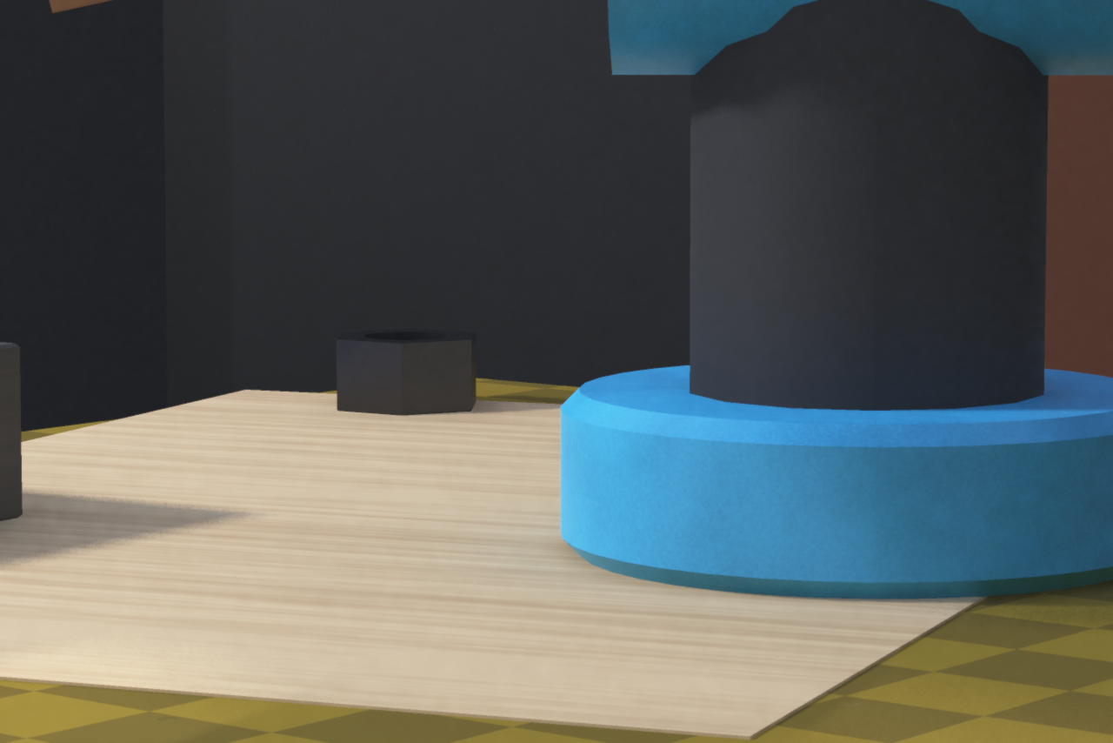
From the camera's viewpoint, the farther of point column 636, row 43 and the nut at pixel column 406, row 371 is the nut at pixel column 406, row 371.
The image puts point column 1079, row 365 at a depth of 134 centimeters.
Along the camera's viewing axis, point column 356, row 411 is 105 centimeters out.
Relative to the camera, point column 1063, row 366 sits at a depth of 134 centimeters.
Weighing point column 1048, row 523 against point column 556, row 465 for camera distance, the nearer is point column 1048, row 523.
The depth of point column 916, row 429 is 73 centimeters.
